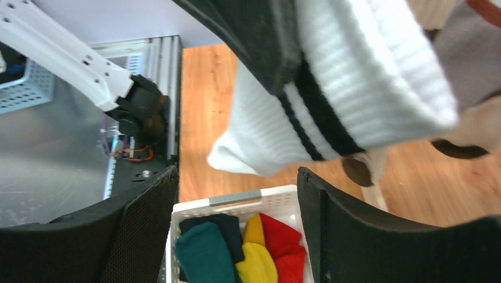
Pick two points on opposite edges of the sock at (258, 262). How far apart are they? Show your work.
Actual span ≈ 5.2 cm
Opposite edges: (239, 262), (273, 262)
Span in pixels = 273 − 239 = 34 px
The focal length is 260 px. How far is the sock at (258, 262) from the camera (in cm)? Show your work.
Distance from the camera = focal length × actual span / span in pixels = 260 × 5.2 / 34 = 39.8 cm
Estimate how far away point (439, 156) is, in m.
0.482
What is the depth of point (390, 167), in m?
0.478
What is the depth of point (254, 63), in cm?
6.9
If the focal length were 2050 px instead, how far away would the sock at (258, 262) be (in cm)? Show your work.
Distance from the camera = focal length × actual span / span in pixels = 2050 × 5.2 / 34 = 313.5 cm
